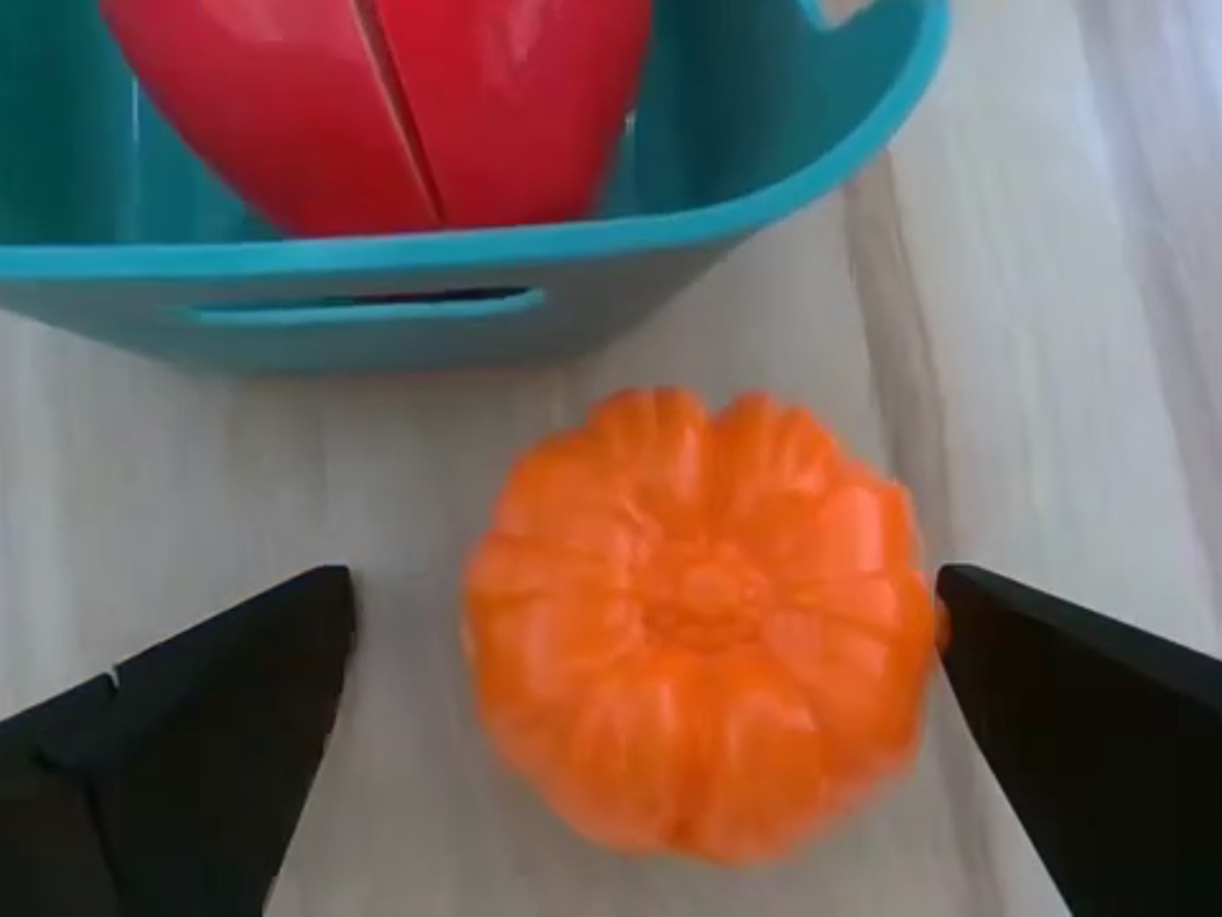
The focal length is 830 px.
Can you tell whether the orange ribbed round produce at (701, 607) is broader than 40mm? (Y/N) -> Y
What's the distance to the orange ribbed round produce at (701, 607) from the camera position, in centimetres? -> 8.9cm
